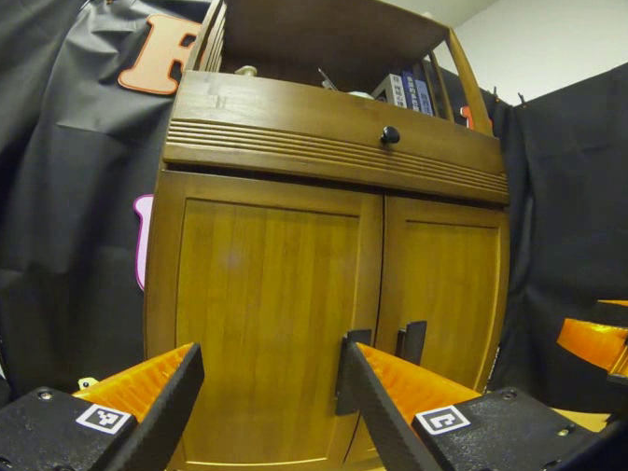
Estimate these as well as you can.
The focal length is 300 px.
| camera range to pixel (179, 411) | 0.098 metres |
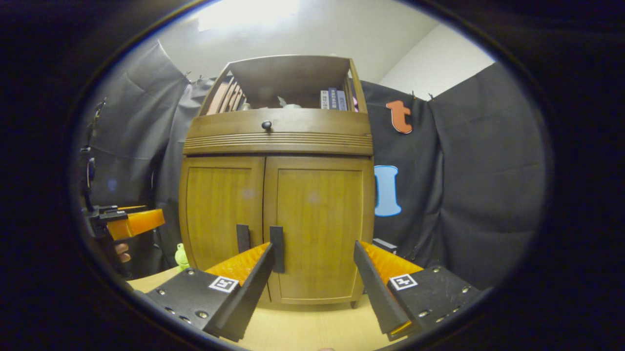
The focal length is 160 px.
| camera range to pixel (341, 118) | 0.406 metres |
